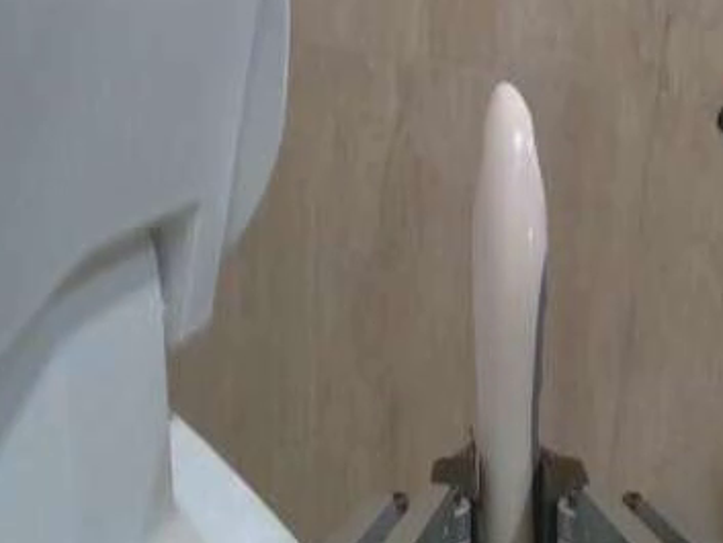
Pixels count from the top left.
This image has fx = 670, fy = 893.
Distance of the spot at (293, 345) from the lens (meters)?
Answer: 0.583m.
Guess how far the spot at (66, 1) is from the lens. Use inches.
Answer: 6.7in.
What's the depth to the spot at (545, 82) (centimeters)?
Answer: 49.3cm.
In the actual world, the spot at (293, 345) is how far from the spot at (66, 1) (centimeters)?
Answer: 42.3cm.
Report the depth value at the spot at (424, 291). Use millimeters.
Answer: 545mm.
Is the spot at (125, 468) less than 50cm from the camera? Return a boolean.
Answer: True
